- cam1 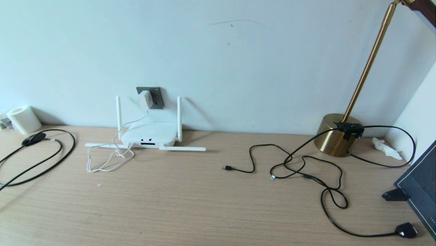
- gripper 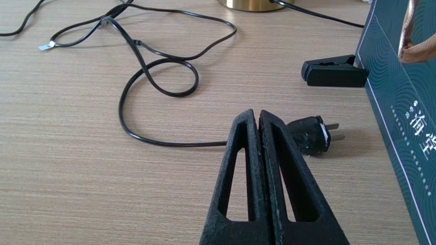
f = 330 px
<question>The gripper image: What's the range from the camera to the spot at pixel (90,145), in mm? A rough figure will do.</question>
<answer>286 millimetres</answer>
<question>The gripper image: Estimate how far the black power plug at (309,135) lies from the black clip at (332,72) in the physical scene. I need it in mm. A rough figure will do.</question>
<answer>103 millimetres</answer>
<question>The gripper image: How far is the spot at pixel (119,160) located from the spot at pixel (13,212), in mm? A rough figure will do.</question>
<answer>82 millimetres</answer>
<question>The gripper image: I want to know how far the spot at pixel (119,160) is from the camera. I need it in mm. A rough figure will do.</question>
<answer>273 millimetres</answer>
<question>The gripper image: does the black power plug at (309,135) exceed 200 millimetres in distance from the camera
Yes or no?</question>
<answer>yes</answer>
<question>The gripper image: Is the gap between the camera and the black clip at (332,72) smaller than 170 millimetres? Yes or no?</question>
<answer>no</answer>
